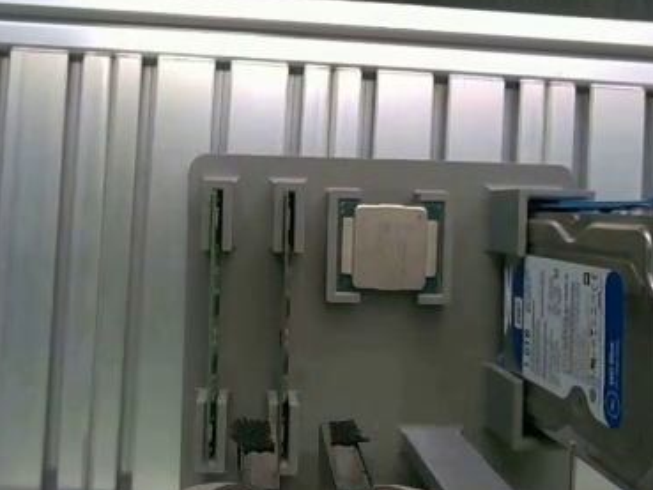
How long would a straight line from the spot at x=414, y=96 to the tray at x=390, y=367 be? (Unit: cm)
About 14.6 centimeters.
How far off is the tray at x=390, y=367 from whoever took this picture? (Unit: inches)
About 14.9 inches.
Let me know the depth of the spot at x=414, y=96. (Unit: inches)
About 15.0 inches.
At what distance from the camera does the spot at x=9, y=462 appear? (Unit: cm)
About 36.6 centimeters.
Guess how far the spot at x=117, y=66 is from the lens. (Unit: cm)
About 36.3 centimeters.
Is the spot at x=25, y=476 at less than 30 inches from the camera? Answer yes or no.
Yes.
